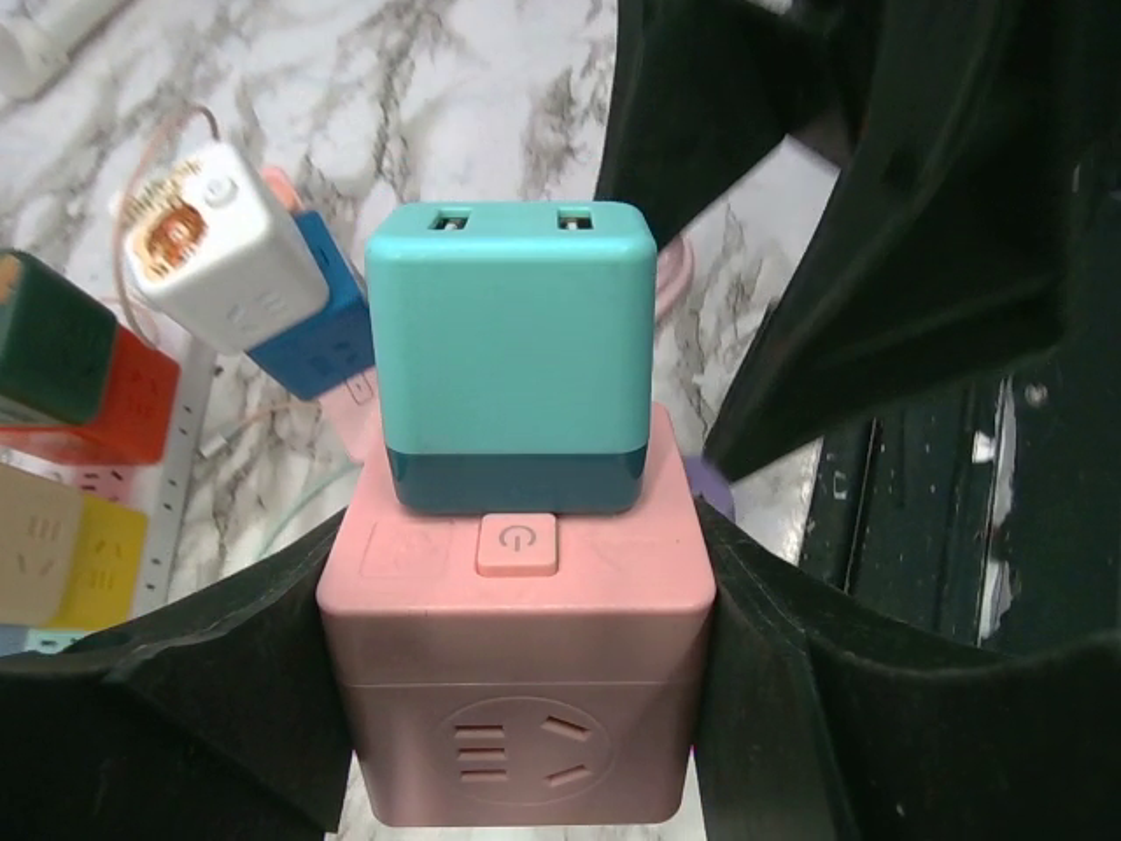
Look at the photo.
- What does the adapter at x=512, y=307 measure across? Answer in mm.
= 38
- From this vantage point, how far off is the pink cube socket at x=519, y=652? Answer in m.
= 0.10
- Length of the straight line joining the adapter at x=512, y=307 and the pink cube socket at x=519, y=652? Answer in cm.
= 5
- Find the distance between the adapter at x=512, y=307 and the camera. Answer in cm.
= 9
